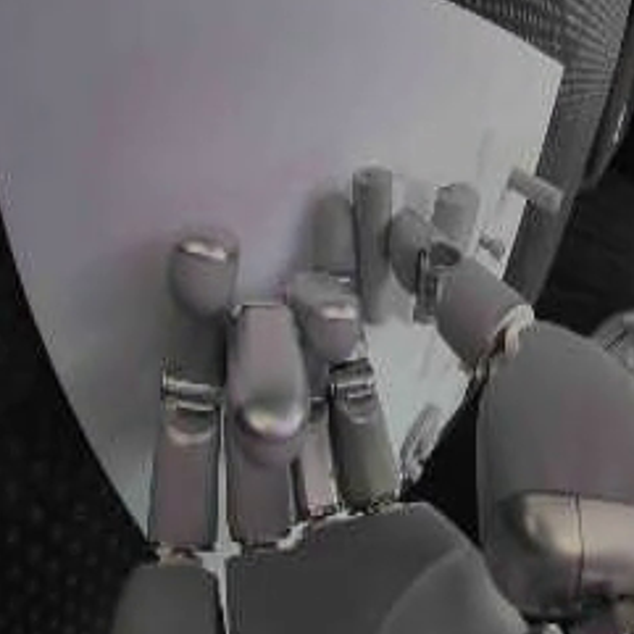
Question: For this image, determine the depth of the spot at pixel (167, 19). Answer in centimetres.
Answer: around 7.2 centimetres

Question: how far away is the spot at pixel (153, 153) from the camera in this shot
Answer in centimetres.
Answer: around 8.6 centimetres

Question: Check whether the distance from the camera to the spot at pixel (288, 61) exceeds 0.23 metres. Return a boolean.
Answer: false

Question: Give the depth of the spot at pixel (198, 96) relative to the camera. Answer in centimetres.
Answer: around 8.6 centimetres

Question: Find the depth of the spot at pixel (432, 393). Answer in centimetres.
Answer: around 33.8 centimetres

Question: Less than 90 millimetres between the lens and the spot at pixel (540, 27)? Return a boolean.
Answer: false

